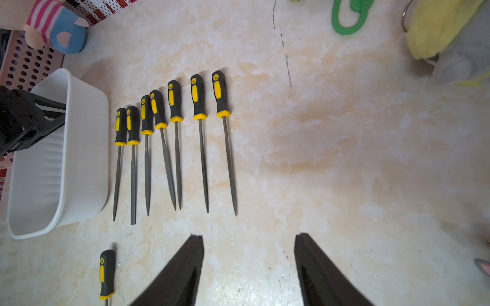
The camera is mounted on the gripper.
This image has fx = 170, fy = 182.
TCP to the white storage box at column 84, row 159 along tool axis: 0.166 m
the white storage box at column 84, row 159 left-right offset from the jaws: 0.252 m to the left
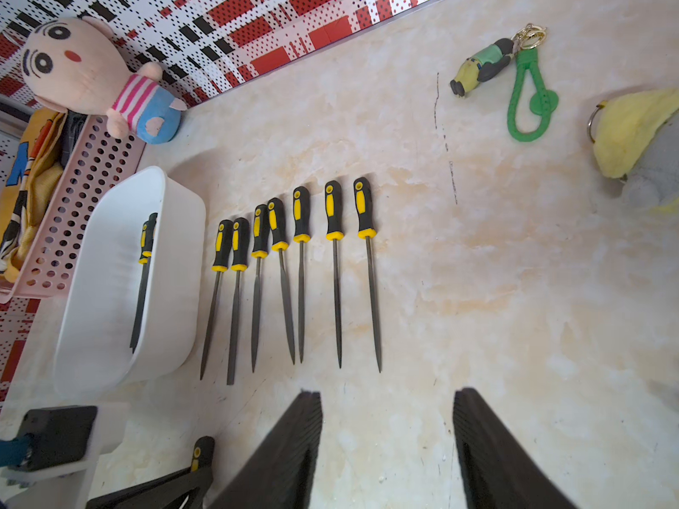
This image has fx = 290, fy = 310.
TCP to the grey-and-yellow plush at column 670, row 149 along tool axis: 0.108 m
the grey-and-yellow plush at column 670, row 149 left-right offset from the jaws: 0.163 m to the right
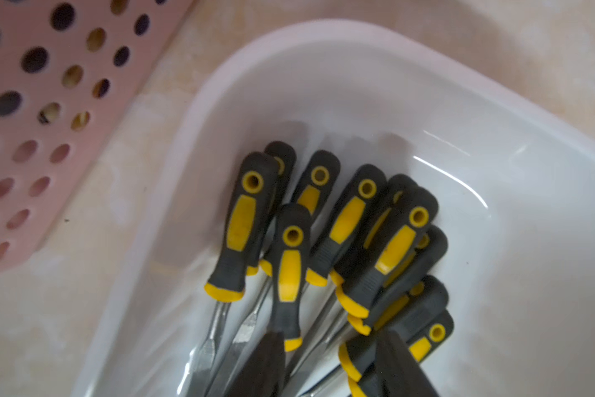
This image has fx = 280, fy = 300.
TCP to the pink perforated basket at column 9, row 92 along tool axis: 0.022 m
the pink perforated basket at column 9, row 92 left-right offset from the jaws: 0.093 m to the left
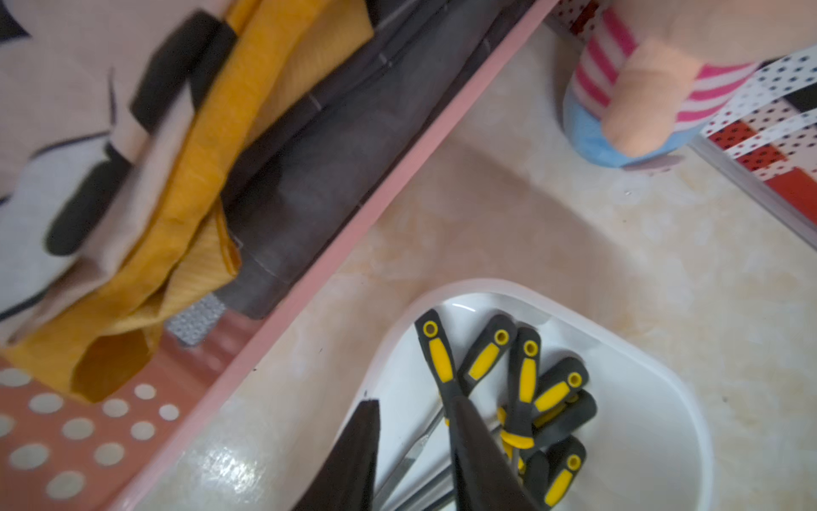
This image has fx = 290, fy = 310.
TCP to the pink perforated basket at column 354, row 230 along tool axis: 0.026 m
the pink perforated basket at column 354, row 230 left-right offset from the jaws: 0.020 m to the left
